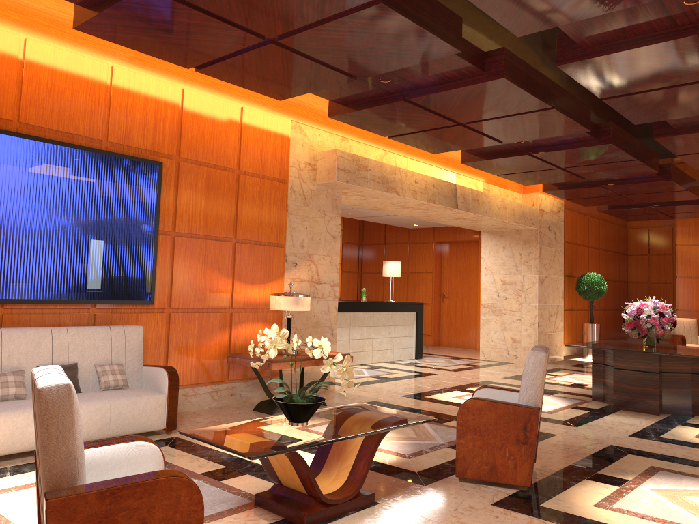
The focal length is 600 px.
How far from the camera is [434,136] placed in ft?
24.6

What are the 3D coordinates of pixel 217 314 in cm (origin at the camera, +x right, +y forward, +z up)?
(-147, 671, -86)

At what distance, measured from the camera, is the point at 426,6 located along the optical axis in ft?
14.8

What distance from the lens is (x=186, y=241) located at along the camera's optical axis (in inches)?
254

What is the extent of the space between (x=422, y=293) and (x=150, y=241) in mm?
10475

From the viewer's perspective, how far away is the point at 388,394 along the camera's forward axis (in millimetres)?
7972

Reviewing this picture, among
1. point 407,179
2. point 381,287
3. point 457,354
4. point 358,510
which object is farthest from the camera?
point 381,287

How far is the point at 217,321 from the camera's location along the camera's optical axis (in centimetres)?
671

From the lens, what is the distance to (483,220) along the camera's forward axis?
37.2ft

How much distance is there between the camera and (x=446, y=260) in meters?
15.7

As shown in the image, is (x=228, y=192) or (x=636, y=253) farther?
(x=636, y=253)

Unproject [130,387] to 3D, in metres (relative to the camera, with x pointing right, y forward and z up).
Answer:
(-2.01, 5.53, -1.37)

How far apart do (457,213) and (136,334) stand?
6268 millimetres

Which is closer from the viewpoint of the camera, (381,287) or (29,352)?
(29,352)

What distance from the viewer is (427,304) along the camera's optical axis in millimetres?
15581

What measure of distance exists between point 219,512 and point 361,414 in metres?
1.11

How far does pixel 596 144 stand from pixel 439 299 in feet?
27.8

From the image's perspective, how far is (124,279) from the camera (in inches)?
230

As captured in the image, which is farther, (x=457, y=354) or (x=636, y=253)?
(x=636, y=253)

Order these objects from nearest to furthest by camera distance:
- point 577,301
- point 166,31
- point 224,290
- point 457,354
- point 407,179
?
point 166,31, point 224,290, point 407,179, point 457,354, point 577,301

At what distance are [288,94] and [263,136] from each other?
131cm

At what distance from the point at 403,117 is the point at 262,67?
196 cm

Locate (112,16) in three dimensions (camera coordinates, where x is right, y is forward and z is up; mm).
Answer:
(-1734, 4434, 1627)
